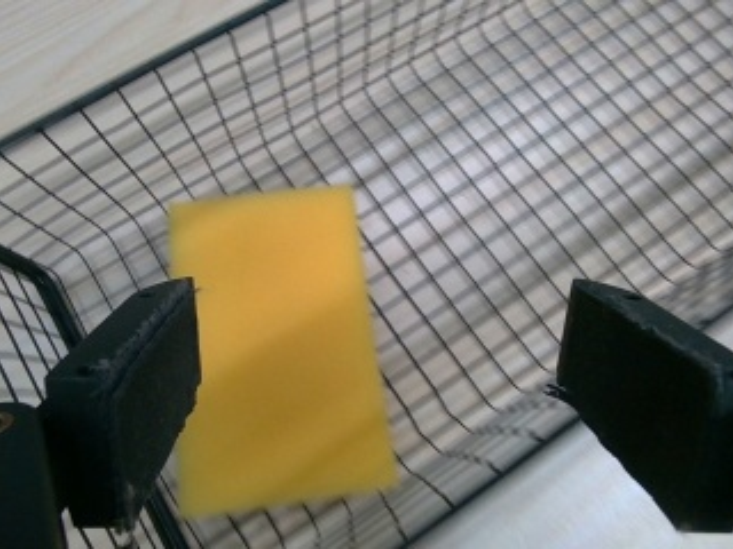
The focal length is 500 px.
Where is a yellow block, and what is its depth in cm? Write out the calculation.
Position in the image: (285, 440)
Opposite edges: (251, 195), (289, 501)
Size in the image = √((289 − 251)² + (501 − 195)²) = 308 px
Actual size ≈ 10.7 cm
Depth = focal length × actual size / size in the image = 500 × 10.7 / 308 = 17.4 cm
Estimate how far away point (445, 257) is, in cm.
20.9
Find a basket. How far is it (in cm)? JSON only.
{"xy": [564, 140], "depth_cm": 22.2}
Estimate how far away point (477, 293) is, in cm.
20.4
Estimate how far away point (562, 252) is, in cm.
20.8
